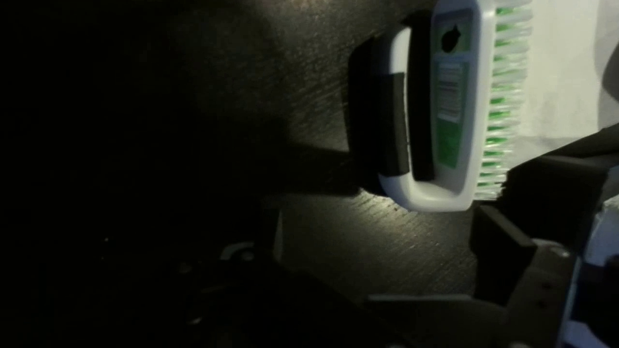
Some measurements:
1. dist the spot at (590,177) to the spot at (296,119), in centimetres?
It comes to 17.7 cm.
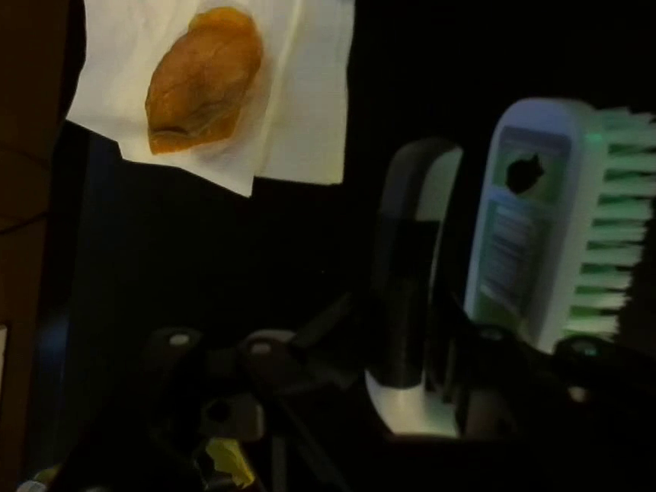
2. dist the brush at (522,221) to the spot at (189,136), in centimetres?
It comes to 22.9 cm.
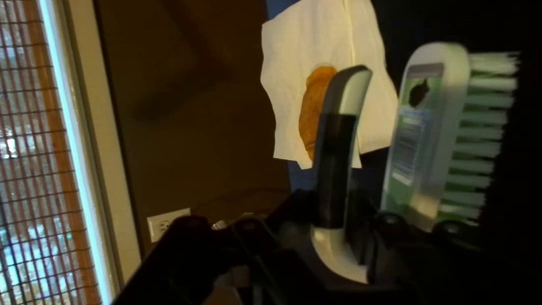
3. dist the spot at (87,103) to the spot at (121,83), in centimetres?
It comes to 9.5 cm.
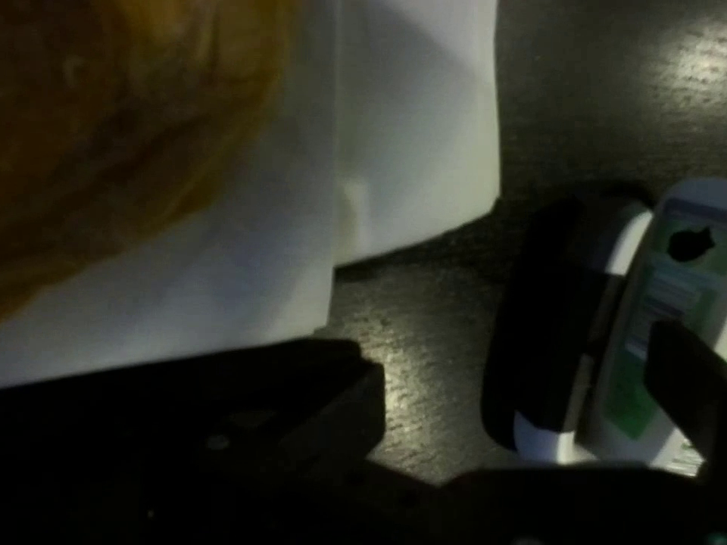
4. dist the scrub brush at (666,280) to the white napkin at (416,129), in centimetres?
It comes to 8.6 cm.
